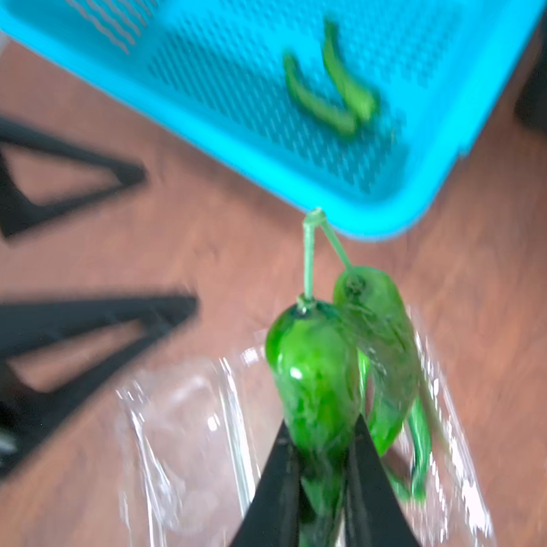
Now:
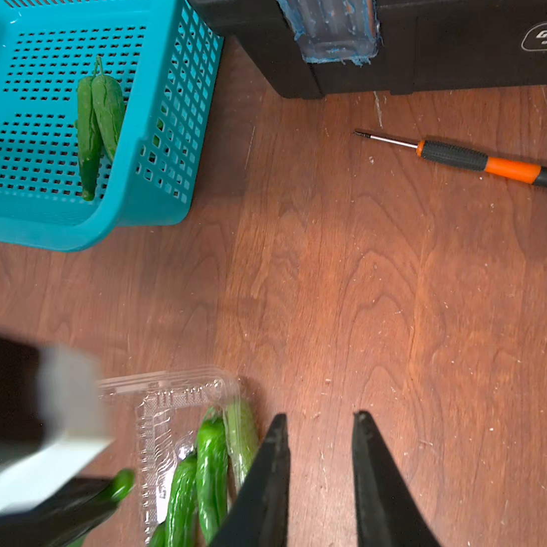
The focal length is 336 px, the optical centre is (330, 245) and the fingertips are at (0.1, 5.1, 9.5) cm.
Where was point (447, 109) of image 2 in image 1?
out of view
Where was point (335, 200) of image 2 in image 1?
[542, 257]
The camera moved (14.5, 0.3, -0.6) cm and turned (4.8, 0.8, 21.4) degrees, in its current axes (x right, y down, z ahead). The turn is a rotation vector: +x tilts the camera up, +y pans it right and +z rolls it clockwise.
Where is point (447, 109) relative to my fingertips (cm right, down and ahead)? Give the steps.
Match in image 1: out of view, so can't triangulate
Depth by eye: about 24.6 cm
Right of the camera: about 8.6 cm
Down from the camera: about -9.3 cm
From the fingertips = (right, down, depth) - fingertips = (8.6, -9.3, 24.6) - (0.1, 5.1, 9.5) = (8.5, -14.4, 15.1) cm
Between the fingers? no
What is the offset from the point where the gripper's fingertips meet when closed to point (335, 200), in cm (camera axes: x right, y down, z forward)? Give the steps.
Match in image 1: (542, 257)
Lens distortion: small
Without the rotation = (542, 257) rotated by (-4.8, -0.8, -21.4) degrees = (530, 208)
Shift in x = 530 - 335 = 195 px
Pixels from centre = 530 - 330 = 200 px
Depth = (focal length * move right - pixels from centre * move ahead) / shift = (336 * 14.5 - 200 * (-0.6)) / 195 = (4872 - (-120)) / 195 = 4992 / 195 = 25.6 cm
Right of the camera: about 0.4 cm
Down from the camera: about -3.2 cm
From the fingertips = (right, down, depth) - fingertips = (0.4, -3.2, 25.6) - (0.1, 5.1, 9.5) = (0.3, -8.3, 16.1) cm
Between the fingers? no
